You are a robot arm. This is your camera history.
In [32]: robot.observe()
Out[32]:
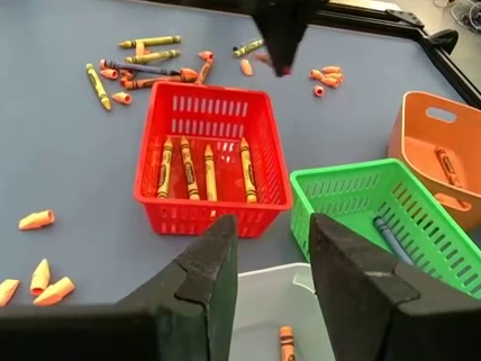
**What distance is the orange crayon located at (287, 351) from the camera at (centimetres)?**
It's about 23.9 cm away.

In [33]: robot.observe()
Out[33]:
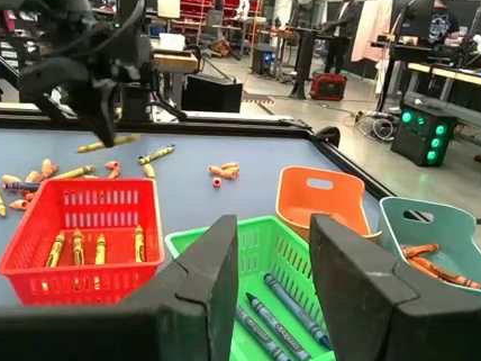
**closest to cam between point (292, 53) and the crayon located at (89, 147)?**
Pretty sure it's the crayon located at (89, 147).

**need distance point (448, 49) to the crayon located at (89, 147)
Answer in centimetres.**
approx 389.6 cm

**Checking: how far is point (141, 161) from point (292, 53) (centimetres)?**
Around 509.0 cm, point to point.

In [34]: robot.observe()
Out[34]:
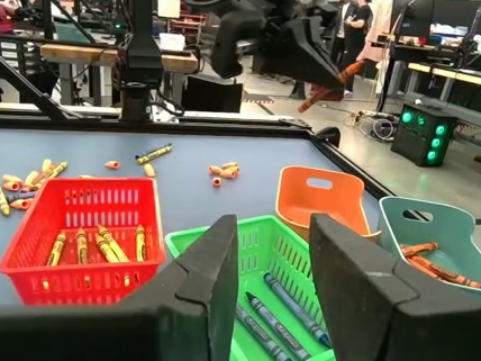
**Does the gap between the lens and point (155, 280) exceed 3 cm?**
yes

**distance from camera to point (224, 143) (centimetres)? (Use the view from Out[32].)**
About 38.4 cm from the camera.

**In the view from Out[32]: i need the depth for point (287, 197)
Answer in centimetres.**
I'd say 26.7 cm.

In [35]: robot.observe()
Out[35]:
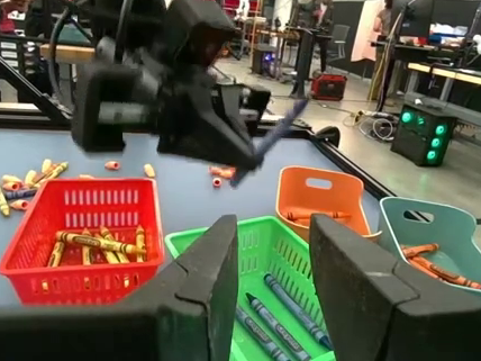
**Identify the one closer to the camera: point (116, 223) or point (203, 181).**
It looks like point (116, 223) is nearer.

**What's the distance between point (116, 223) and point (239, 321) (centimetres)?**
I'd say 18.0 cm.

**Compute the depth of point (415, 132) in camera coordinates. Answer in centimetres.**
I'd estimate 361.4 cm.

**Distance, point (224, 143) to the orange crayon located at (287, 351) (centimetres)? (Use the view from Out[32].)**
Looks like 21.5 cm.

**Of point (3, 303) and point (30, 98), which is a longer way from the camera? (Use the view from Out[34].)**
That's point (30, 98).

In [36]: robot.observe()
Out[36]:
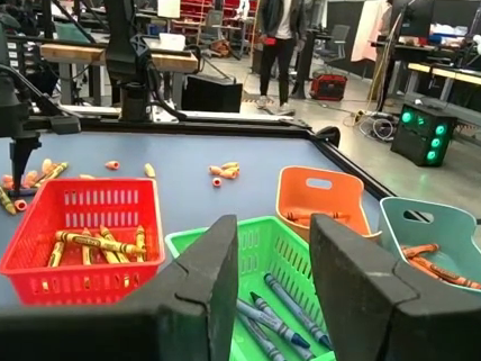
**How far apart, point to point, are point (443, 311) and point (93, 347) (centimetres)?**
It comes to 5.0 cm.

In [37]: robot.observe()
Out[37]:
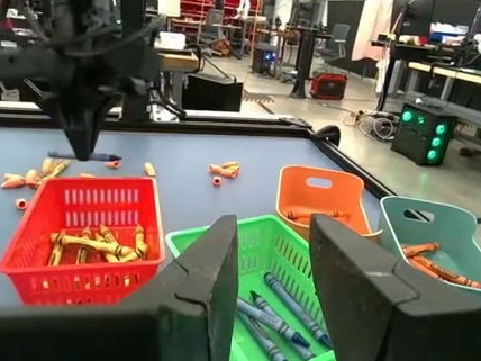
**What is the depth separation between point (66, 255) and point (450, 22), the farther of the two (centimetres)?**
Around 409.2 cm deeper.

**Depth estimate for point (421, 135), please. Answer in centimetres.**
The camera is 357.0 cm from point (421, 135).

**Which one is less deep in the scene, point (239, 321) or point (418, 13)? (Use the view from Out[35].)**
That would be point (239, 321).

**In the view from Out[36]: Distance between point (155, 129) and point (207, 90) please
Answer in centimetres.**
Straight line: 162.9 cm.

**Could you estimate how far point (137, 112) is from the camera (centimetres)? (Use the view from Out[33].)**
About 71.0 cm from the camera.

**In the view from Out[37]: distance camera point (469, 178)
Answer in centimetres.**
About 349.0 cm.

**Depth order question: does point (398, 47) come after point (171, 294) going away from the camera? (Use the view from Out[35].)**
yes

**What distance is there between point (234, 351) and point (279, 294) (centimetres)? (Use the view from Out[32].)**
I'd say 5.1 cm.

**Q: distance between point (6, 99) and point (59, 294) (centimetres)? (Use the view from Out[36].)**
Straight line: 21.5 cm.

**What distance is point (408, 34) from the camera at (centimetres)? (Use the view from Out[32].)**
69.3 cm from the camera.

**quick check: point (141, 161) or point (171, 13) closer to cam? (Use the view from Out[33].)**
The nearer one is point (141, 161).

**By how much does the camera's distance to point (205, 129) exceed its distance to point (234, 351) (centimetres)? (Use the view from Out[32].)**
Something like 13.8 cm.

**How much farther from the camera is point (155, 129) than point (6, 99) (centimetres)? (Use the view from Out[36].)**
Depth difference is 37.4 cm.

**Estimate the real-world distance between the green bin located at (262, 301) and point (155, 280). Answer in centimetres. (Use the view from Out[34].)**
I get 27.1 cm.

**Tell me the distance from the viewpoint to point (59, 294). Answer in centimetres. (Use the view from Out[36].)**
Around 26.2 cm.

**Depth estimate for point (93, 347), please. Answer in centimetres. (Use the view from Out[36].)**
Its depth is about 3.5 cm.

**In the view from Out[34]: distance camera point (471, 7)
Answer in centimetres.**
It's 428.0 cm away.

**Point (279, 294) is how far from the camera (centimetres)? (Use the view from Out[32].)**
The camera is 23.3 cm from point (279, 294).

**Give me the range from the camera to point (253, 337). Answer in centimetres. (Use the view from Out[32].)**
24.9 cm, roughly.

